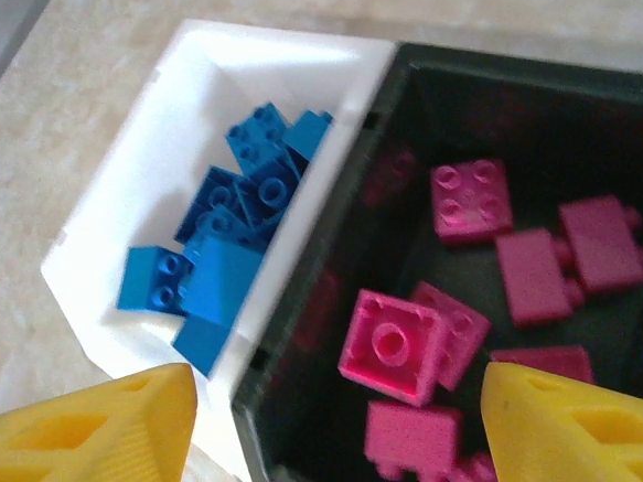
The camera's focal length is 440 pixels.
Is the hot-pink square plastic brick seen at (x=396, y=335) less than 5 cm from where the fingers end?
No
How would you describe where the black container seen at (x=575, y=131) is, relative to the fingers, on all three gripper axes, in centimetres?
8.1 cm to the right, 3.6 cm up, 7.6 cm forward
Are my fingertips within 20 cm of the pink lego brick seen at (x=470, y=190)?
Yes
